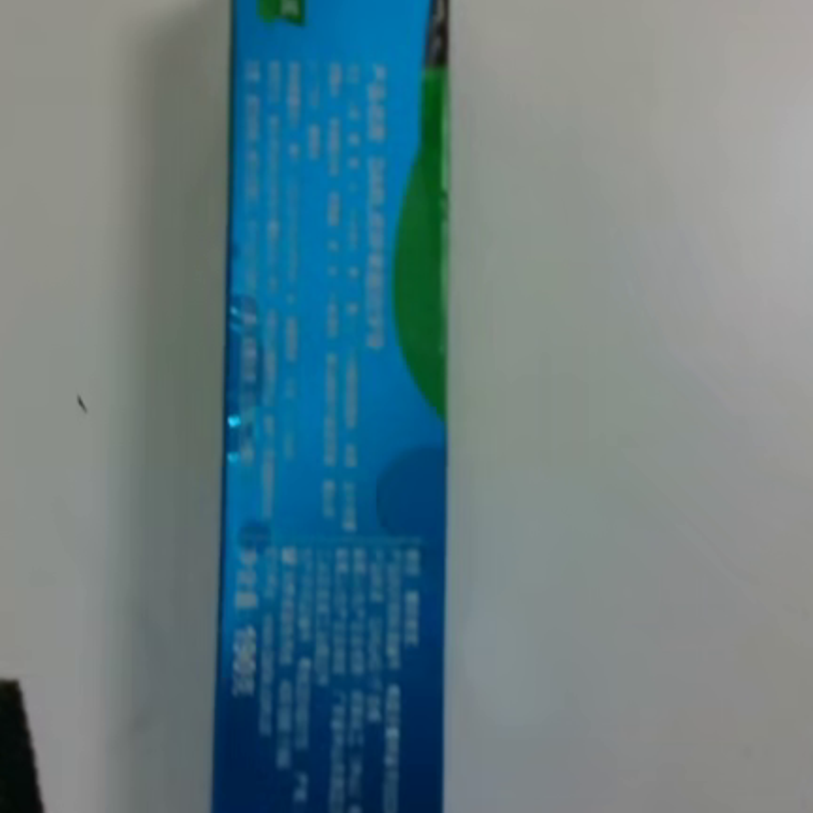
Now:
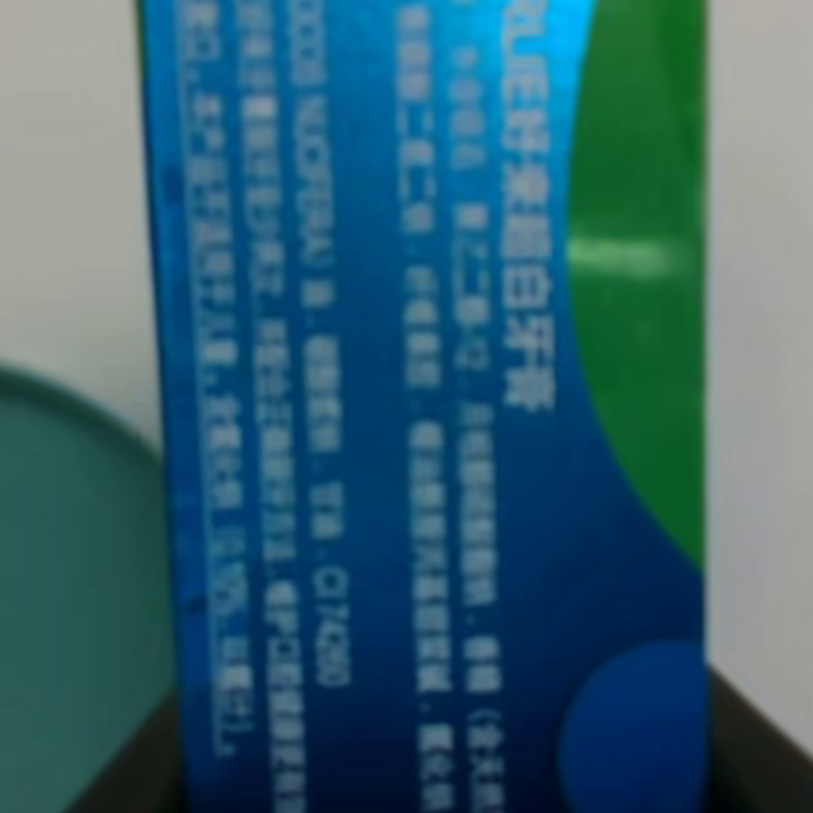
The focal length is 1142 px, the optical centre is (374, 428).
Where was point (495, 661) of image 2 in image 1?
moved
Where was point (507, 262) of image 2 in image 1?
moved
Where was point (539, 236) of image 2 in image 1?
moved
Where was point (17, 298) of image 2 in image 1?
out of view
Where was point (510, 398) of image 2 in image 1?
moved
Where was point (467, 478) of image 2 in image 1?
moved
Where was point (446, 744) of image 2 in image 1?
moved
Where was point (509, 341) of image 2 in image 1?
moved
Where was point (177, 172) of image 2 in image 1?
moved
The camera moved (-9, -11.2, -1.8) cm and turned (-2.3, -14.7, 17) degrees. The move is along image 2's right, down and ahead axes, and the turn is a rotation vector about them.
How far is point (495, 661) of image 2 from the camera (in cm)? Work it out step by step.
Same point in image 1: it moved, so can't triangulate
Estimated depth ~ 8.5 cm
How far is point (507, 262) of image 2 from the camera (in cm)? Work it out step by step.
Same point in image 1: it moved, so can't triangulate
Estimated depth ~ 8.1 cm
